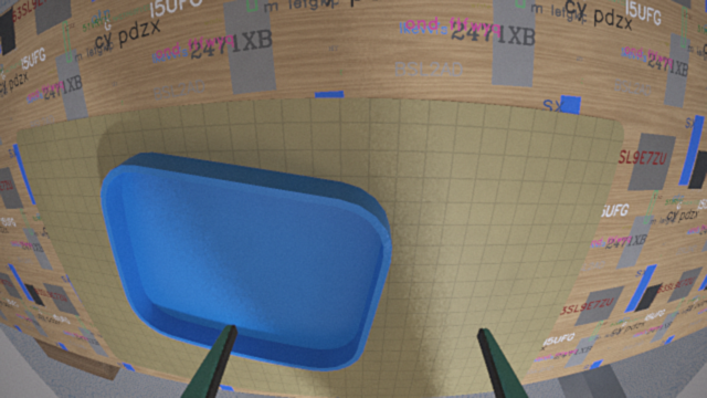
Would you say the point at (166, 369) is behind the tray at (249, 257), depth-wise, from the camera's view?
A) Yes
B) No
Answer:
A) Yes
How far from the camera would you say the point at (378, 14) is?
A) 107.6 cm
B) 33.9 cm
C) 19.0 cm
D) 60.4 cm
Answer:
C) 19.0 cm
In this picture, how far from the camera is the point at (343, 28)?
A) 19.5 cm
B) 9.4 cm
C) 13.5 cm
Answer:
A) 19.5 cm
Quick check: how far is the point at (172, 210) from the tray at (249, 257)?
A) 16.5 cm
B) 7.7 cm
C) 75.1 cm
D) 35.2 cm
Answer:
B) 7.7 cm
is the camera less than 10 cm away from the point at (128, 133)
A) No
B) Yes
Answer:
A) No
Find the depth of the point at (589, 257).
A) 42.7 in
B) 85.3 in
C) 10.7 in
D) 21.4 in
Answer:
C) 10.7 in
